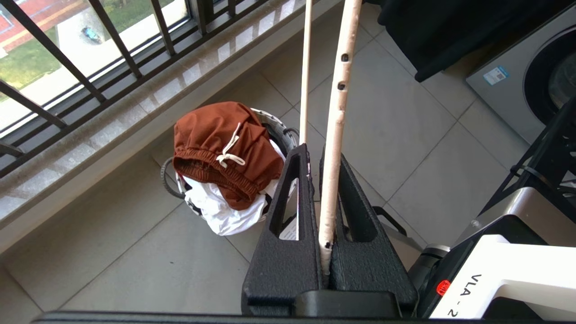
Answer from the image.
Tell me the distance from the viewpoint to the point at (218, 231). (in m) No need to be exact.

Its depth is about 0.82 meters.

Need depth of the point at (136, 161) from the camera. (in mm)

1151 millimeters.

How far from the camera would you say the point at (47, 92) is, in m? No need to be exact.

Approximately 0.79 meters.

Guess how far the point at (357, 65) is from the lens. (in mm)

Maybe 1438 millimeters.

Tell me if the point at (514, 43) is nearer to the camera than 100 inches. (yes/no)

yes

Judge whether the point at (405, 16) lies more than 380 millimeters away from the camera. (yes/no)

yes

